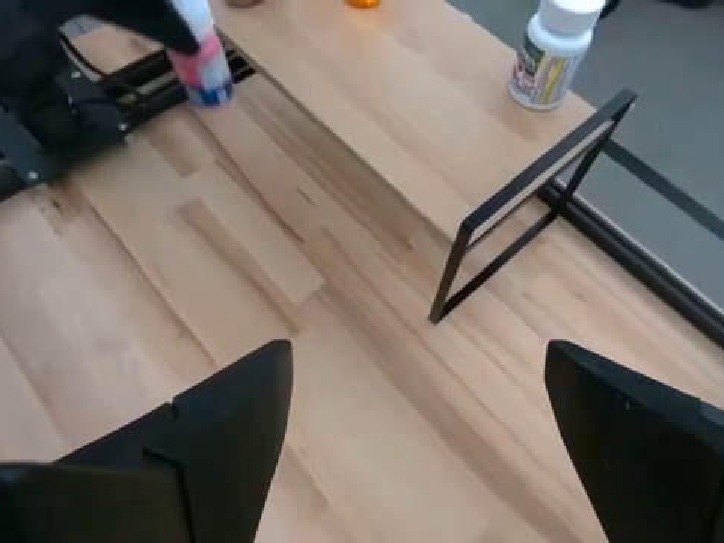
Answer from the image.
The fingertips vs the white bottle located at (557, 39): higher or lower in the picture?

lower

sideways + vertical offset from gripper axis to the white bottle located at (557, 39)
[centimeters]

right 13, up 9

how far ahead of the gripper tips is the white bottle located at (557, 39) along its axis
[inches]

13

